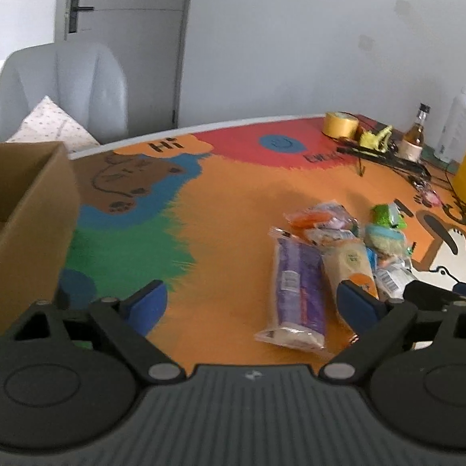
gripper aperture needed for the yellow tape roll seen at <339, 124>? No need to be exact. about 7 cm
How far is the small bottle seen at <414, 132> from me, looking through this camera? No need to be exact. about 58 cm
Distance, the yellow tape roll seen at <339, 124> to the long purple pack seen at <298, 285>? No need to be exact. about 49 cm
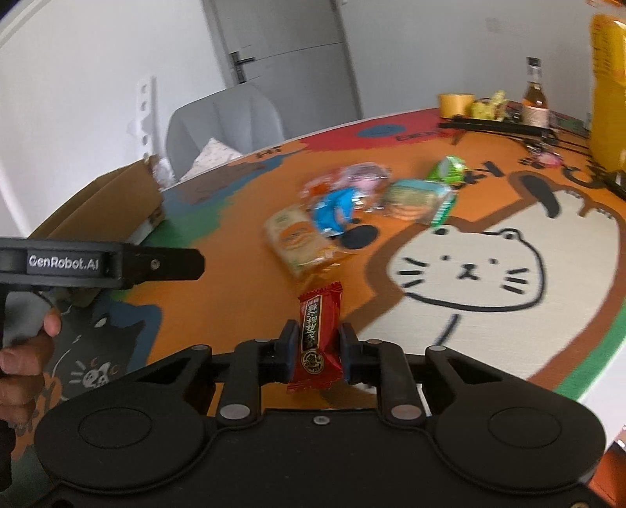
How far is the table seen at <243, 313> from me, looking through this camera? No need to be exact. about 21 cm
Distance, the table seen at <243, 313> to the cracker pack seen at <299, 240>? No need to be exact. about 7 cm
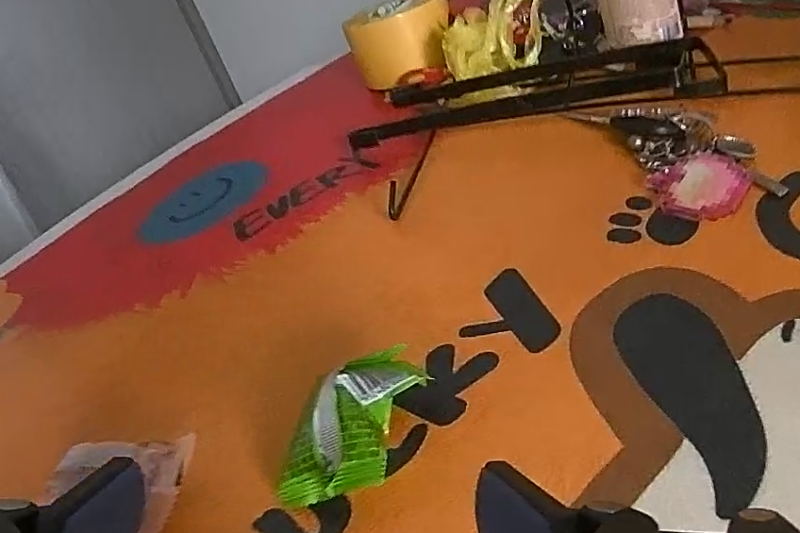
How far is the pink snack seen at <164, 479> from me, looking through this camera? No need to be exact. about 25 cm
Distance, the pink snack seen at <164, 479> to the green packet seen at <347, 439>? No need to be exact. about 8 cm
